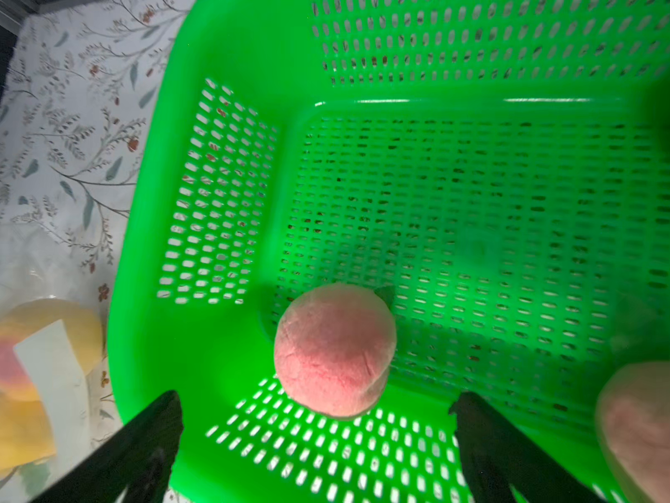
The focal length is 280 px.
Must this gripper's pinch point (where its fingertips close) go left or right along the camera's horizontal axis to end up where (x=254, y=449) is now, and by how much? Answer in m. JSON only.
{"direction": "left", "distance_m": 0.035}

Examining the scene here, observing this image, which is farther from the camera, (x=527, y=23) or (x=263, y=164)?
(x=263, y=164)

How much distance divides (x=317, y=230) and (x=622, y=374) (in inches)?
7.24

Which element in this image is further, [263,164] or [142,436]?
[263,164]

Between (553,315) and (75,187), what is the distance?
0.460 metres

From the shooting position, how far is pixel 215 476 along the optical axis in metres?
0.123

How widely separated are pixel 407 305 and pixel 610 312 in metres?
0.108

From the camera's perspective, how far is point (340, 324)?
0.141 m

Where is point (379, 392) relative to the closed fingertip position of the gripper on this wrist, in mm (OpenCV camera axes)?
(27, 19, 53)

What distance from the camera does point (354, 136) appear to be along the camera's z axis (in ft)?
0.712

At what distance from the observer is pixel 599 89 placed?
17.3 cm

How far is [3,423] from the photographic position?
197mm

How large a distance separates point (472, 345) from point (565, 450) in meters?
0.063

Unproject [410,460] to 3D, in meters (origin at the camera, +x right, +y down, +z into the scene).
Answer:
(0.037, 0.098, 0.145)

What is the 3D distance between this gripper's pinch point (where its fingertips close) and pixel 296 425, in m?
0.075

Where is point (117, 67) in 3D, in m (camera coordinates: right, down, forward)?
(-0.256, -0.201, 0.313)

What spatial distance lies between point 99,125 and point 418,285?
0.382 meters

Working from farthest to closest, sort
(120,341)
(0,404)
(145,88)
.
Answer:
(145,88), (0,404), (120,341)

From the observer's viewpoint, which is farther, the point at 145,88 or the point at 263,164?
the point at 145,88

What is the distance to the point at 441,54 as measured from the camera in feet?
0.570

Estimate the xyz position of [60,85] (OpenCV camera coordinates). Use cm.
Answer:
(-35.3, -19.9, 34.0)

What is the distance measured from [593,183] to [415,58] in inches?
5.02

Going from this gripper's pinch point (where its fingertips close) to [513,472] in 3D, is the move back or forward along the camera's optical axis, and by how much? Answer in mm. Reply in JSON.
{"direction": "back", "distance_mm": 24}

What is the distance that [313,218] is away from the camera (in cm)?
21.9

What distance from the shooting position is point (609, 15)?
0.463 feet

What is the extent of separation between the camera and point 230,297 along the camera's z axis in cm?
20.5

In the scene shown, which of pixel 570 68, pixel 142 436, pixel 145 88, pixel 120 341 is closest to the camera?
pixel 142 436
